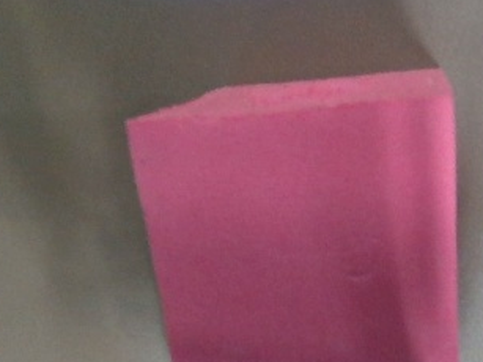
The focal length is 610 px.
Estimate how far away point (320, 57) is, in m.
0.161
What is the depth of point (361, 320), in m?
0.117
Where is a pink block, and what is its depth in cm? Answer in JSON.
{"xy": [301, 199], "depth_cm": 11.1}
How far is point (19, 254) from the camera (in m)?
0.199
